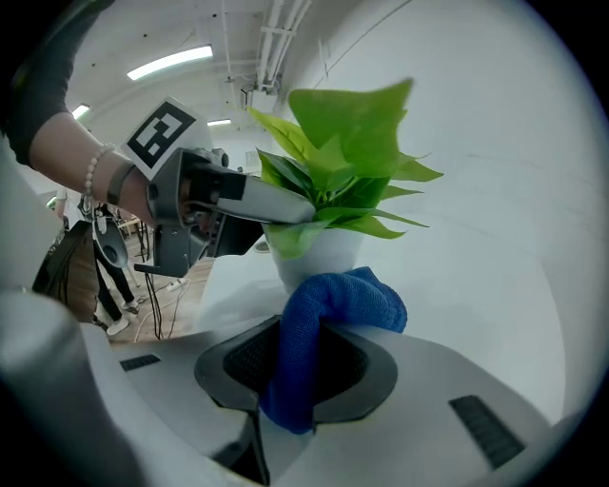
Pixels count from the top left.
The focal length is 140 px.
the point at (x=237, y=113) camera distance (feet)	10.8
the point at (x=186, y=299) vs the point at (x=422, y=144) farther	point at (x=186, y=299)
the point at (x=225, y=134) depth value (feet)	13.3
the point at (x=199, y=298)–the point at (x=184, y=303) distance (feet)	0.6
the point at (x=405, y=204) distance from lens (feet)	2.5
